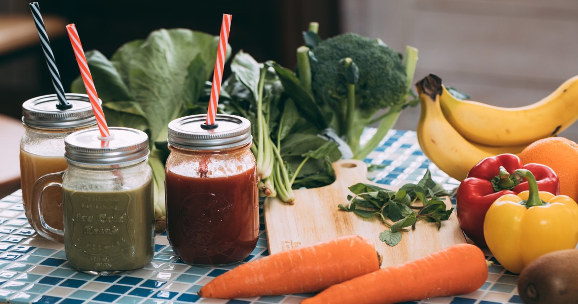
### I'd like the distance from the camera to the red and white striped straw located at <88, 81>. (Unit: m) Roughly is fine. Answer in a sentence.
The red and white striped straw located at <88, 81> sits 0.86 m from the camera.

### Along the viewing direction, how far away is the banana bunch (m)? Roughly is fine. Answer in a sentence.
From the viewpoint of this photo, the banana bunch is 1.08 m away.

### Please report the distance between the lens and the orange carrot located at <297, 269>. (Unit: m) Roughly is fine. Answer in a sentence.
From the viewpoint of this photo, the orange carrot located at <297, 269> is 0.85 m away.

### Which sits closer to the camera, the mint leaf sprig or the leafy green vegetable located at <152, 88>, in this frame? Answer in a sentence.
Out of the mint leaf sprig and the leafy green vegetable located at <152, 88>, closest to the camera is the mint leaf sprig.

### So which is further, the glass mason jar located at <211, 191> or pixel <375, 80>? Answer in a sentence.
Measured from the camera, the farther of the glass mason jar located at <211, 191> and pixel <375, 80> is pixel <375, 80>.

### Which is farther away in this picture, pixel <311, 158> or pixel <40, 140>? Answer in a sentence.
Of the pair pixel <311, 158> and pixel <40, 140>, the one farther out is pixel <311, 158>.

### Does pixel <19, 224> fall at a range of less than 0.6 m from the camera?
No.

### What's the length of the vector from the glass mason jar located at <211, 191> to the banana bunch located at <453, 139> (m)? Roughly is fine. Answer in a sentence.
Measured in 3D, the distance from the glass mason jar located at <211, 191> to the banana bunch located at <453, 139> is 0.33 m.

